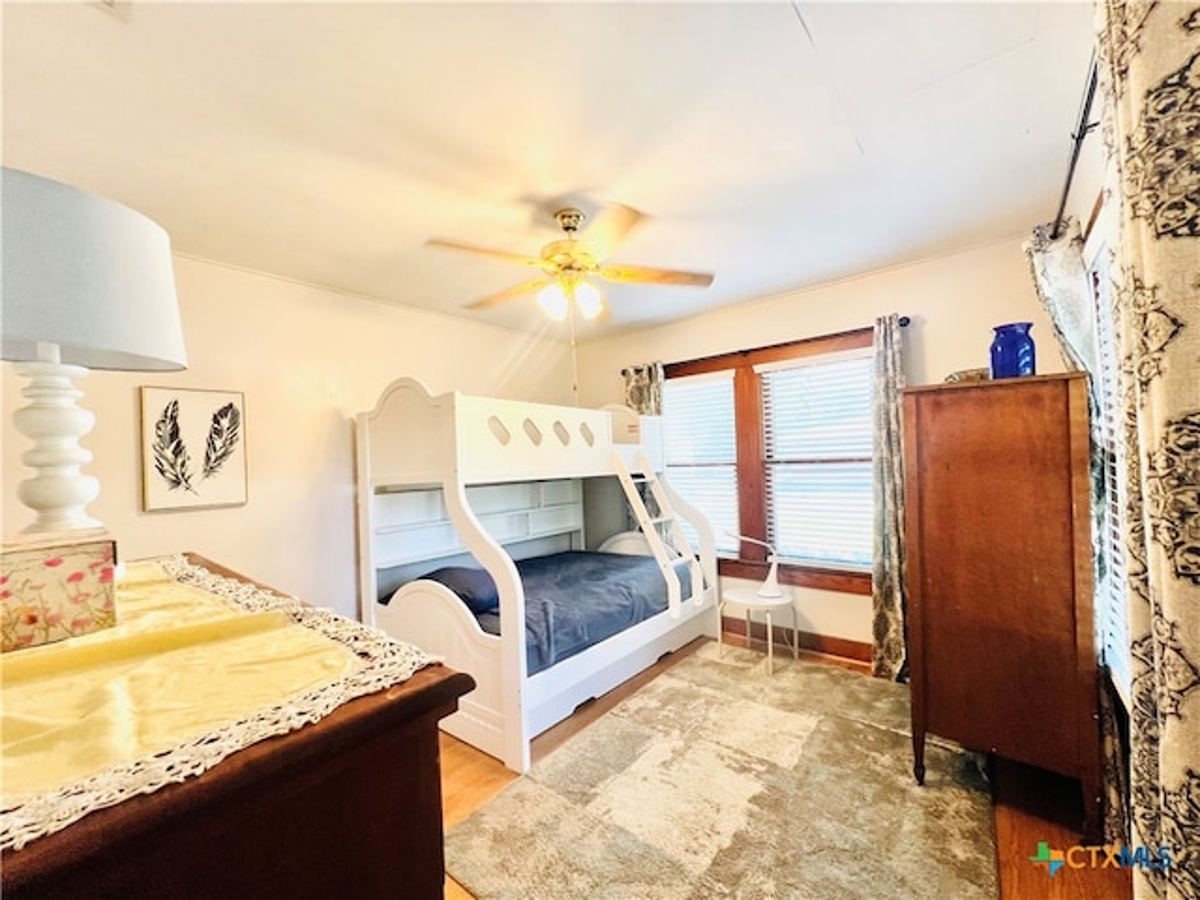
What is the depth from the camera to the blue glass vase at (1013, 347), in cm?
191.0
